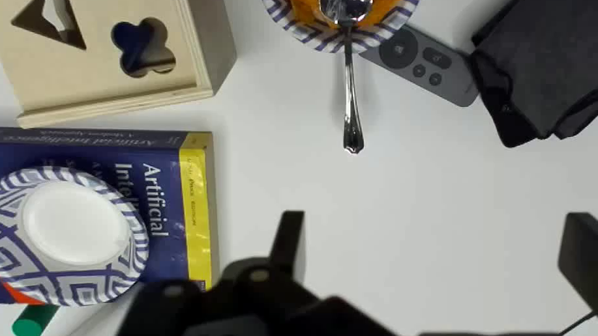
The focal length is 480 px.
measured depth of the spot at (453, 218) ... 55.3 cm
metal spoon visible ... Yes
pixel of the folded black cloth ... (579, 36)
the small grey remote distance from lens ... 47.3 cm
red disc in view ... No
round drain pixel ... Not in view
